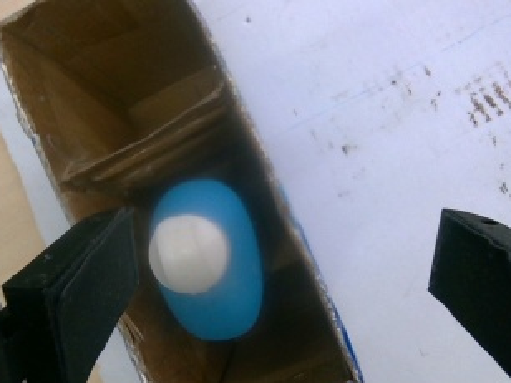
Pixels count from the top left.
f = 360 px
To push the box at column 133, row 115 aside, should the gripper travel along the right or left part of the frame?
Left.
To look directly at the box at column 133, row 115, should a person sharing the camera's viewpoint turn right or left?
Left.
